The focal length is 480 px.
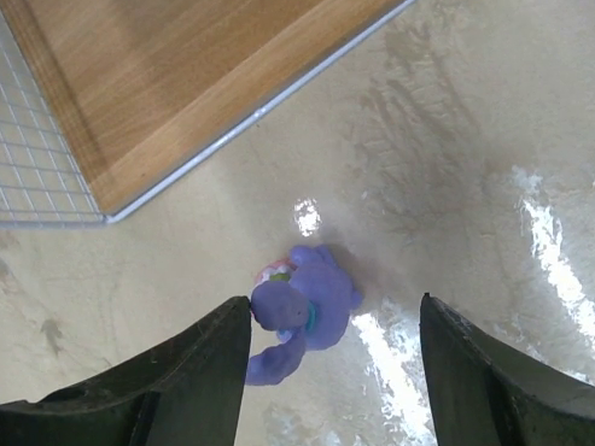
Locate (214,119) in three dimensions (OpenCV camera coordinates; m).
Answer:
(-0.041, -0.051, 0.242)

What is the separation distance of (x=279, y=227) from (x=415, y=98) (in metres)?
0.091

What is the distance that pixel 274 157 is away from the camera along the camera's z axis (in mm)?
245

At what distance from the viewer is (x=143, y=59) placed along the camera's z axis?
0.845 ft

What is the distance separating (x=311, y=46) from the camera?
223 mm

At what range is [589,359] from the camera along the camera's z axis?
7.49 inches

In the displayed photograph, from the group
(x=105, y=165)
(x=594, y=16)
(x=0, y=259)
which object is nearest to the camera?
(x=594, y=16)

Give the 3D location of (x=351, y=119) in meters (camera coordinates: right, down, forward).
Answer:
(0.026, -0.049, 0.229)

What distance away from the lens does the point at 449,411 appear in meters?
0.103

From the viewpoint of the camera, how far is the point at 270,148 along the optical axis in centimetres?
24.5

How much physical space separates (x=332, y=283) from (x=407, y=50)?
11.3 cm

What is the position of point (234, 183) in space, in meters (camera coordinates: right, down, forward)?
(-0.032, -0.020, 0.254)

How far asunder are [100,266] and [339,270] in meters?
0.152

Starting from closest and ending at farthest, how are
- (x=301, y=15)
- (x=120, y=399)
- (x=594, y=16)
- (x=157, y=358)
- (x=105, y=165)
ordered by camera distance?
(x=120, y=399), (x=157, y=358), (x=594, y=16), (x=301, y=15), (x=105, y=165)

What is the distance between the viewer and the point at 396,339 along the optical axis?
0.222 meters

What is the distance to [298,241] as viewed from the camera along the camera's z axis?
0.790ft

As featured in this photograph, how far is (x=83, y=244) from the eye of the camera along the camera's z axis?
293mm

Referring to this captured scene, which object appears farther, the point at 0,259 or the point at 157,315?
the point at 0,259

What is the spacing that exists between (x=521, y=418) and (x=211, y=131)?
8.22 inches

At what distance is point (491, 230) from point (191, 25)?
17.7 cm

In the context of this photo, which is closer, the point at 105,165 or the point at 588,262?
the point at 588,262

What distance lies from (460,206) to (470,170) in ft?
0.055

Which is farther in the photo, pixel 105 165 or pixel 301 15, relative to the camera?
pixel 105 165
